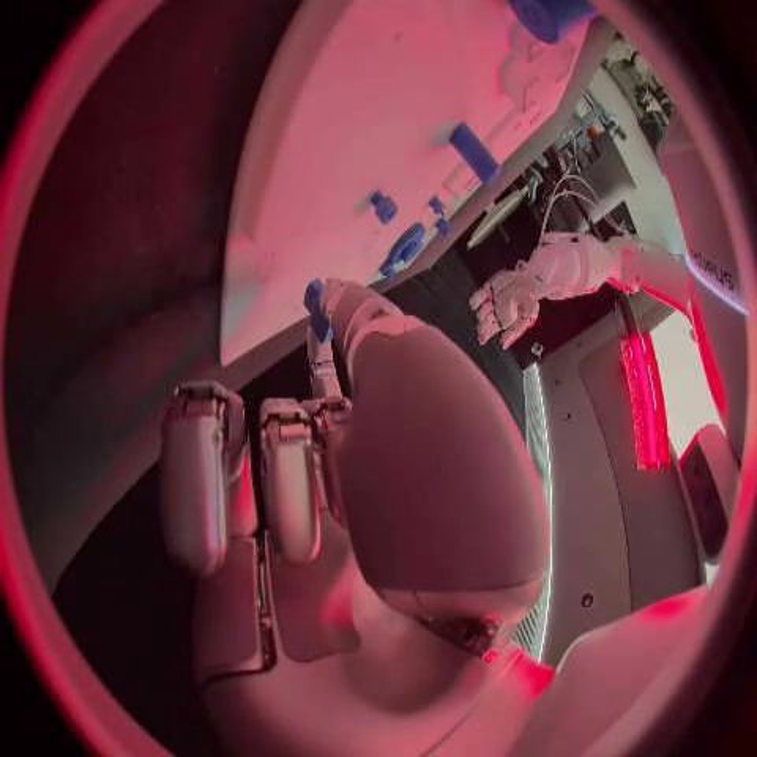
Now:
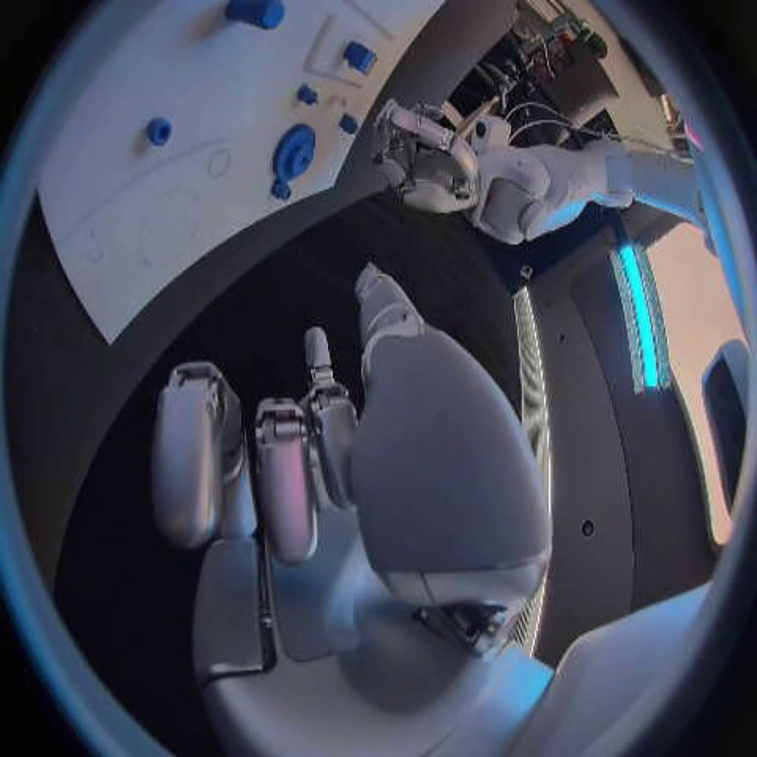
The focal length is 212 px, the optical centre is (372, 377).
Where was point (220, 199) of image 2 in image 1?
[352, 268]
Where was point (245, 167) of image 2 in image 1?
[377, 247]
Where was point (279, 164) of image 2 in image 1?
[396, 251]
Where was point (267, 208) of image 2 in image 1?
[368, 280]
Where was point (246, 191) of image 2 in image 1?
[367, 265]
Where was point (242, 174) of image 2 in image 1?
[373, 252]
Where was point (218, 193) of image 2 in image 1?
[355, 262]
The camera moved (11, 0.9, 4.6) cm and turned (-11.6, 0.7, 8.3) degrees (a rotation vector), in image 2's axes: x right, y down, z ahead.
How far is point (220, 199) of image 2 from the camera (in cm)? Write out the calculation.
Same point in image 1: (352, 268)
Lens distortion: too large to triangulate
Estimated depth ≈ 14.8 cm
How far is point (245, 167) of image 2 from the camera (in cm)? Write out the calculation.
Same point in image 1: (377, 247)
Lens distortion: too large to triangulate
Estimated depth ≈ 14.9 cm
